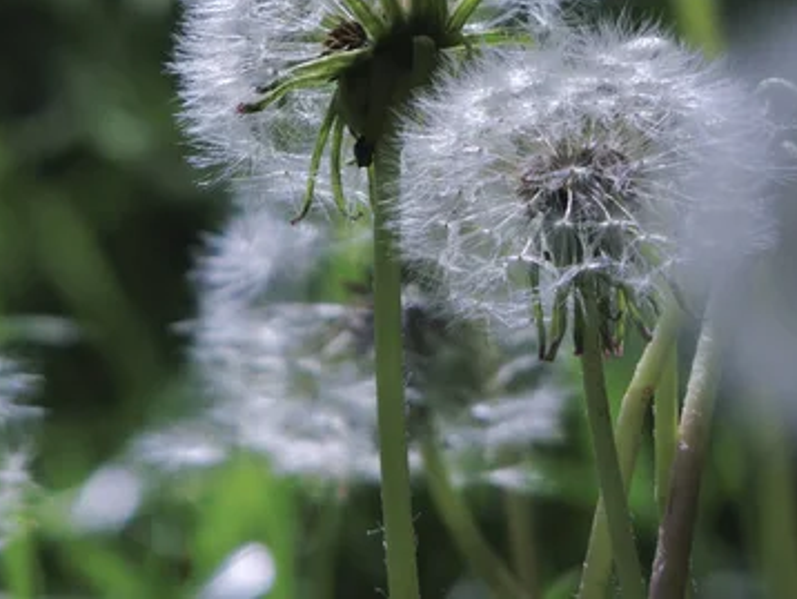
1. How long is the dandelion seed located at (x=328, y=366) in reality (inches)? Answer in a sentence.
My estimate is 1.9 inches.
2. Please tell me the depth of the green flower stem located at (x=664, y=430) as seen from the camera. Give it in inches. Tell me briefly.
12.1 inches from the camera.
